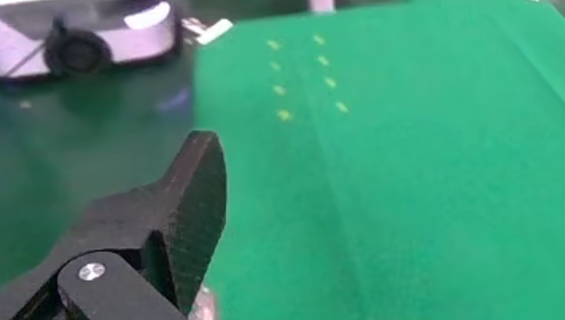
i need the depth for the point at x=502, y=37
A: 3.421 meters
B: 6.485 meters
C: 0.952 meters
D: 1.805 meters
C: 0.952 meters

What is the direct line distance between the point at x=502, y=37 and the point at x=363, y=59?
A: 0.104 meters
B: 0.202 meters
B: 0.202 meters

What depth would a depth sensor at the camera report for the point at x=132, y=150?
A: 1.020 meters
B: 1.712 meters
B: 1.712 meters

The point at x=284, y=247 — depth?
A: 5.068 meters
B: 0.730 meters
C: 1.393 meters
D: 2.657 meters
B: 0.730 meters

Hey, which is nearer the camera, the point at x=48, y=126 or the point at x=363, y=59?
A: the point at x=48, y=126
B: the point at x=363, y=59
B: the point at x=363, y=59

